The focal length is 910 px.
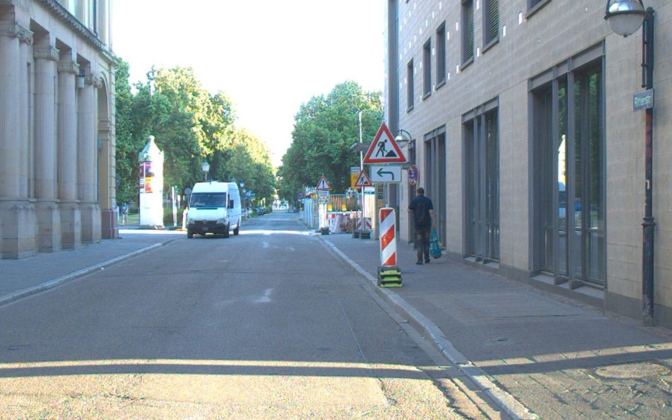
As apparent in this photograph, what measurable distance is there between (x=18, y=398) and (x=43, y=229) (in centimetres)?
2045

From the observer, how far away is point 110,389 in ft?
25.0

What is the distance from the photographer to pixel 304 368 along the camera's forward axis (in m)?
8.75

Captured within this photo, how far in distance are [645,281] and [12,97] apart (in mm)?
17766

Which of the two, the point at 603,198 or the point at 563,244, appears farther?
the point at 563,244

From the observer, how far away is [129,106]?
245ft

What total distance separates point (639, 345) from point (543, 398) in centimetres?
237

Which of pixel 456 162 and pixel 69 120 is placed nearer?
pixel 456 162

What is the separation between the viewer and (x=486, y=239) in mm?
19742

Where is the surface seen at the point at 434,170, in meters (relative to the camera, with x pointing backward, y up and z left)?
(-26.47, 1.08, -2.85)

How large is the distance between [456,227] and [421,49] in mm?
7698

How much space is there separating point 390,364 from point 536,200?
7692 mm

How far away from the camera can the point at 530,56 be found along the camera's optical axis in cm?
1599

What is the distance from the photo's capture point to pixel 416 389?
789cm

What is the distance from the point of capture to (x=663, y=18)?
10.4m

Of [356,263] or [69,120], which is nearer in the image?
[356,263]

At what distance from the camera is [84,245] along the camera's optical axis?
102ft

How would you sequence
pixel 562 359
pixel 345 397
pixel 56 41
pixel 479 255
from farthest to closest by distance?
1. pixel 56 41
2. pixel 479 255
3. pixel 562 359
4. pixel 345 397

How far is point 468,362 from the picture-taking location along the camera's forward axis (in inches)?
365

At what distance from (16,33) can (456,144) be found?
38.4 feet

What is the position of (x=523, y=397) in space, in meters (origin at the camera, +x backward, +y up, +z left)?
(-7.59, -1.47, -1.54)

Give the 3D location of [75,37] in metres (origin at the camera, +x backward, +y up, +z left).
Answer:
(-30.15, 5.51, 8.73)

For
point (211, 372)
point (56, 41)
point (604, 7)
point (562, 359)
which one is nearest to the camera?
point (211, 372)
